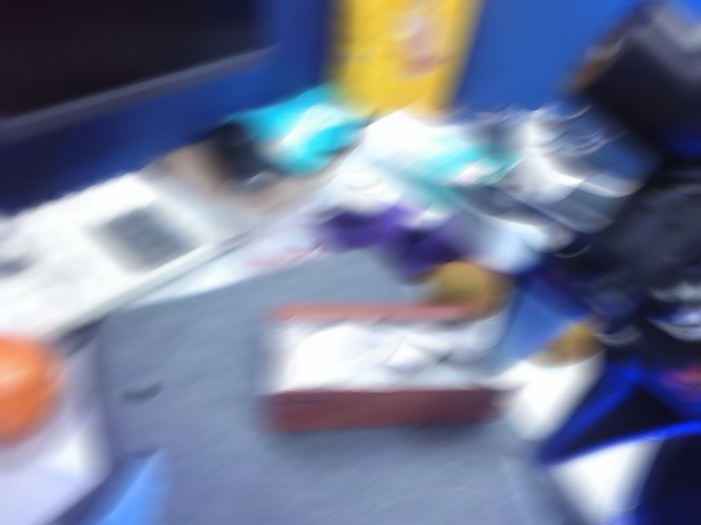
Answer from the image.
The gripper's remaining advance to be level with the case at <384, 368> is 24 cm.
